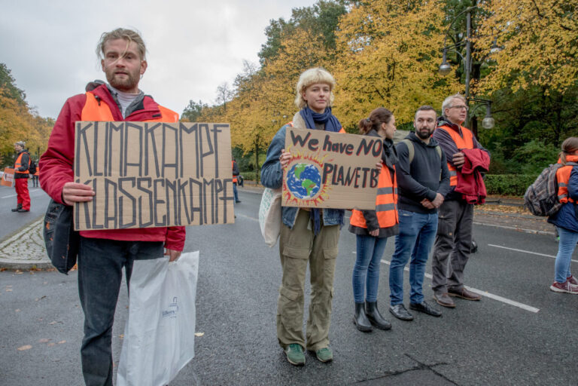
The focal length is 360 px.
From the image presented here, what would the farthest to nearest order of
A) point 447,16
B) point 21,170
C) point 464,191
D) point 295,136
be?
point 447,16 → point 21,170 → point 464,191 → point 295,136

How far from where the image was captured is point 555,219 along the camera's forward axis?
4.55m

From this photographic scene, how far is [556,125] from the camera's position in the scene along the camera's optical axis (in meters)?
20.2

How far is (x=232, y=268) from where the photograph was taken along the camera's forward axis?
5.45m

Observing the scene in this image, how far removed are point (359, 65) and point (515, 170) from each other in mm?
12376

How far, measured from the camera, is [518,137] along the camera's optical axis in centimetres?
2273

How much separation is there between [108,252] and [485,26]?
15044 mm

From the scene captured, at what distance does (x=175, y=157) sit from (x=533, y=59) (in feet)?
45.6

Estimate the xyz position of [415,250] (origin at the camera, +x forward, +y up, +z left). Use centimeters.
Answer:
(395, -63, -138)

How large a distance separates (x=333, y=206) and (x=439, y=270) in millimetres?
2149

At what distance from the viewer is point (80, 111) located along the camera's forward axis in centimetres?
192

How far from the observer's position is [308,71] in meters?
2.78

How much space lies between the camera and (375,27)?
53.9 feet

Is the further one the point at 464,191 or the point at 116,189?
the point at 464,191

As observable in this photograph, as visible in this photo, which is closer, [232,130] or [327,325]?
[327,325]

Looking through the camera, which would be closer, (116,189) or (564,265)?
(116,189)

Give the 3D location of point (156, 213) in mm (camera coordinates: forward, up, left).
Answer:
(2012, -116, 742)

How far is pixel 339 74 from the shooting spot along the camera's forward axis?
16.1m

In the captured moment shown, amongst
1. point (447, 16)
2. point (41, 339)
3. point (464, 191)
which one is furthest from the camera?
point (447, 16)

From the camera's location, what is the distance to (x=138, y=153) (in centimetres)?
201

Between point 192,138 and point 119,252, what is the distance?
30.0 inches

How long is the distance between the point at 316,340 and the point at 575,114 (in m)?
23.0

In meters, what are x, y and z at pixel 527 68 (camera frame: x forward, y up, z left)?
(11.90, 4.09, -7.89)
